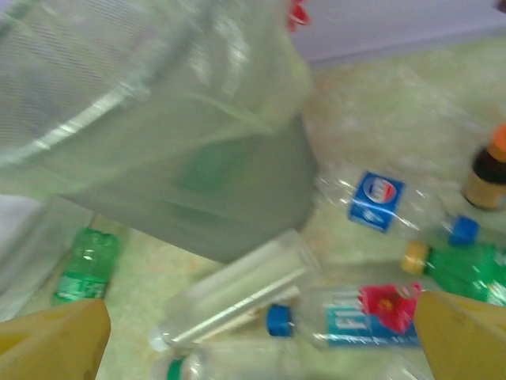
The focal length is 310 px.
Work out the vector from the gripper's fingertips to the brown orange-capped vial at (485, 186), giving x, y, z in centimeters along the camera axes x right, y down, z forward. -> (20.5, -4.0, 18.1)
